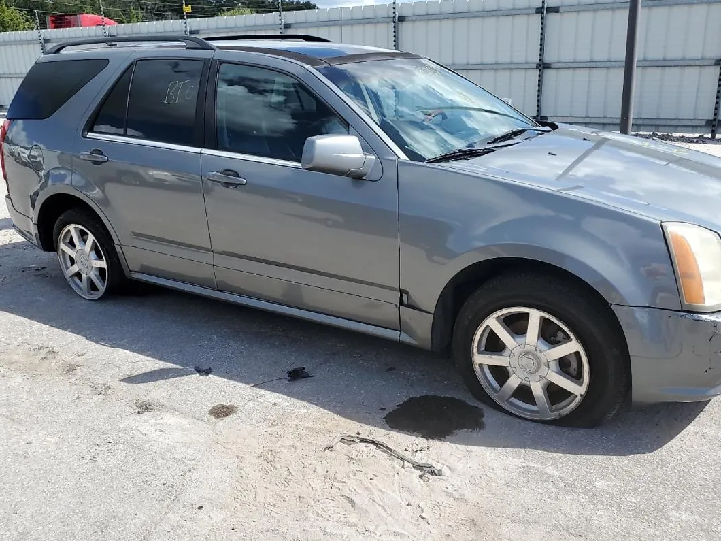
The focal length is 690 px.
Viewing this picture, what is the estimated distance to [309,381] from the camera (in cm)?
386

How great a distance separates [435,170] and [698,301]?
4.30 ft

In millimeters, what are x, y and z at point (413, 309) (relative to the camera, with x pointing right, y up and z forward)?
(269, -197, 3517)

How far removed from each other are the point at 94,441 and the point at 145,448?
275 mm

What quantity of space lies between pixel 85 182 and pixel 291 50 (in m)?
1.77

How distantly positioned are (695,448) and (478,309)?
1.14 meters

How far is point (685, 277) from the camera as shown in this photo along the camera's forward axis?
110 inches

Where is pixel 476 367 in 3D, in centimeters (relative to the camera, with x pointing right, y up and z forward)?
(57, -48, 341)

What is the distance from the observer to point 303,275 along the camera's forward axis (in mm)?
3875

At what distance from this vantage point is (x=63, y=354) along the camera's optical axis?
4.34m

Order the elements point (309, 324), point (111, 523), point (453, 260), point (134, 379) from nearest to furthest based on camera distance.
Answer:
point (111, 523)
point (453, 260)
point (134, 379)
point (309, 324)

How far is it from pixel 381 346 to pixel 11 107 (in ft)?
11.3

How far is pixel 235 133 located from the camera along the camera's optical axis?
13.4ft

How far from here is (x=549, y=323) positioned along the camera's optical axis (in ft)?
10.5

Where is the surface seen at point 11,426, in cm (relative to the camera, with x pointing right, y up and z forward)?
(-173, -77, 349)

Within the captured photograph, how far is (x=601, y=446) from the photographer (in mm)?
3122

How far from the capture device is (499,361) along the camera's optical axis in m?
3.33

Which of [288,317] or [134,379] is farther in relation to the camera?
[288,317]

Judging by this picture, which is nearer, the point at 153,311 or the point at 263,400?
the point at 263,400

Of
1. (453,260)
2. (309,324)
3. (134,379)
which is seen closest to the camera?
(453,260)

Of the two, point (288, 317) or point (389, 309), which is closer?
point (389, 309)

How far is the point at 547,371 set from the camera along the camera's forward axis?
3.21 meters

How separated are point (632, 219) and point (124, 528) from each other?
2.38m
